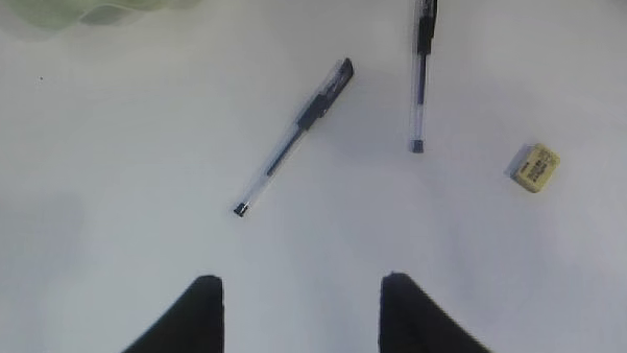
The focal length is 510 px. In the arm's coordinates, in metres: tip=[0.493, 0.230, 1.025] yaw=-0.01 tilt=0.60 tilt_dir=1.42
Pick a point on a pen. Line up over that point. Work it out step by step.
Pen: at (340, 75)
Spot straight below the gripper: (265, 299)
Error right in the picture ~ 0.055 m
Error up in the picture ~ 0.171 m
Picture right, in the arm's axes = (cos(yaw), sin(yaw)) = (cos(-0.01), sin(-0.01)) = (1.000, -0.010)
Picture up, in the arm's axes = (-sin(yaw), cos(yaw)) = (0.010, 1.000)
Move = error right * picture right + error up * picture up = 0.055 * (1.000, -0.010) + 0.171 * (0.010, 1.000) = (0.057, 0.170) m
New position = tip + move = (0.493, 0.230) + (0.057, 0.170) = (0.550, 0.400) m
Distance to move = sqrt(0.057**2 + 0.170**2) = 0.179 m
Lined up to begin with (within 0.02 m)? 0.179 >= 0.02, so no
